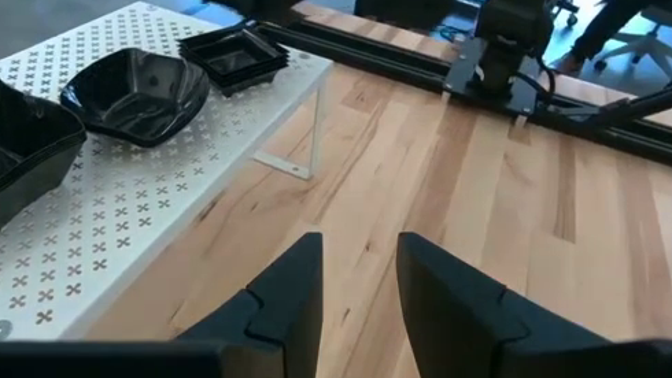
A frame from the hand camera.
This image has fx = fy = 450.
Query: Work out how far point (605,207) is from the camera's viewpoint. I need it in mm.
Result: 512
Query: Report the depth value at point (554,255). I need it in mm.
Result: 448
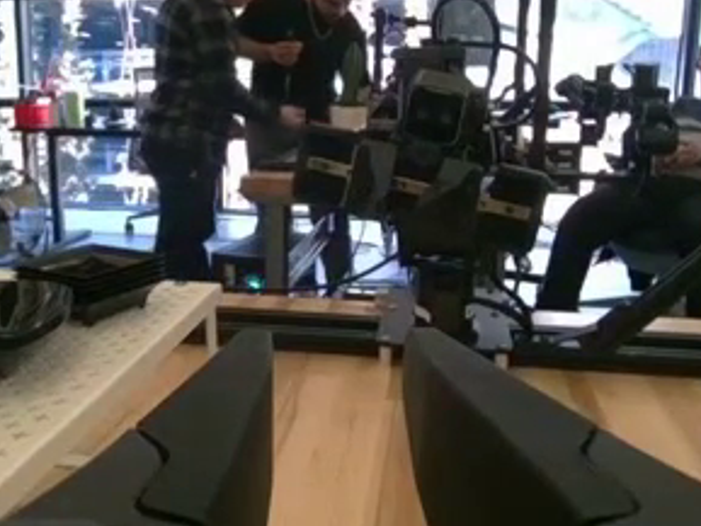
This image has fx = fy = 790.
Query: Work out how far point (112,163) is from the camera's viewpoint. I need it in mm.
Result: 4419
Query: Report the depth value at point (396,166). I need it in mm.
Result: 591
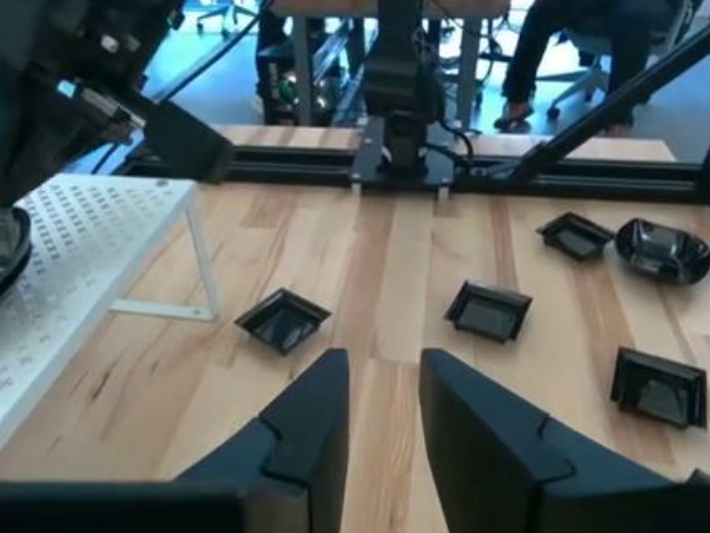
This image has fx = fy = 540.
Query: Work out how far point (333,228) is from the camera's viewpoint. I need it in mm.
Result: 622
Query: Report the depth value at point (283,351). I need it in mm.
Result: 452
